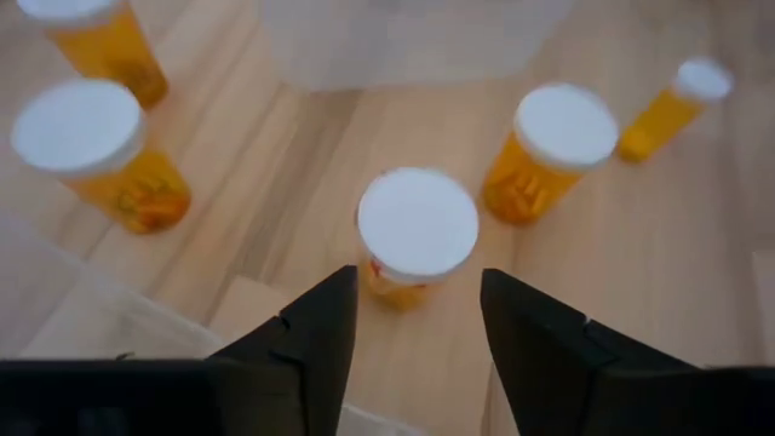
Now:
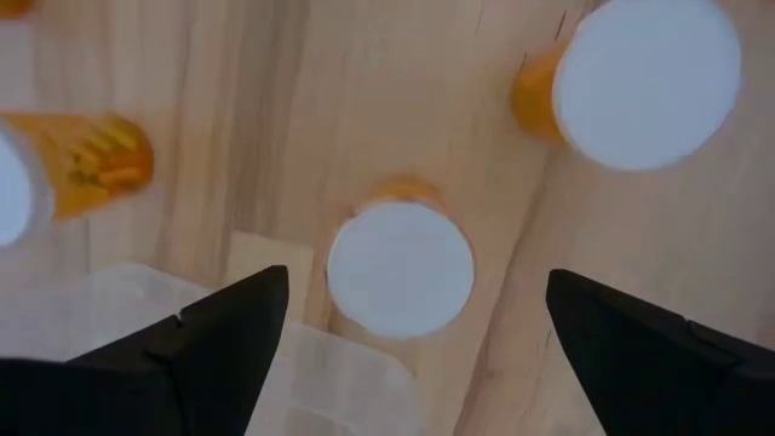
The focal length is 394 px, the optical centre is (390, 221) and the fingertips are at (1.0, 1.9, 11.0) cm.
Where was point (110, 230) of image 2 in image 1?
[115, 257]
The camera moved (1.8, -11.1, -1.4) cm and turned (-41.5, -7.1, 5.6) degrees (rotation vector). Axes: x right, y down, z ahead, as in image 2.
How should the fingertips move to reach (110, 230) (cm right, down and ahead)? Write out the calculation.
Match in image 1: (115, 257)
Lens distortion: small
With the camera's turn undone = (115, 257) rotated by (41.5, 7.1, -5.6) degrees = (129, -25)
Parallax in y = -25 - 230 = -255 px
Pixels from centre = -25 - 221 = -246 px
Depth = (focal length * move down - pixels from centre * move ahead) / parallax = (394 * (-11.1) - (-246) * (-1.4)) / (-255) = (-4373.4 - 344.4) / (-255) = -4717.8 / (-255) = 18.5 cm
Right of the camera ≈ -13.3 cm
Down from the camera ≈ 0.4 cm
Offset = (right, down, depth) - fingertips = (-13.3, 0.4, 18.5) - (1.0, 1.9, 11.0) = (-14.3, -1.5, 7.5) cm
Would the fingertips close on that exact spot? no
